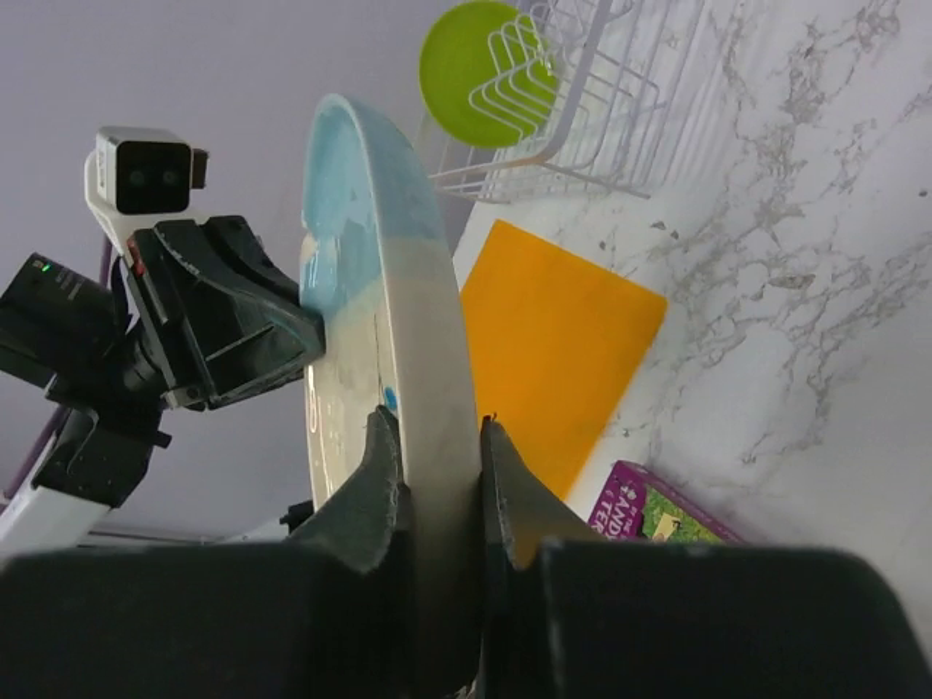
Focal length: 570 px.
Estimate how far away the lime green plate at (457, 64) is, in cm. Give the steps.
Real size ≈ 13.1 cm
Opposite edges: (424, 97), (542, 54)
Size in the image = √((542 - 424)² + (97 - 54)²) = 126 px
Depth = focal length × real size / size in the image = 570 × 13.1 / 126 = 59.3 cm
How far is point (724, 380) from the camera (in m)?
0.346
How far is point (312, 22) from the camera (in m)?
0.640
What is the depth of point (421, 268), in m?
0.112
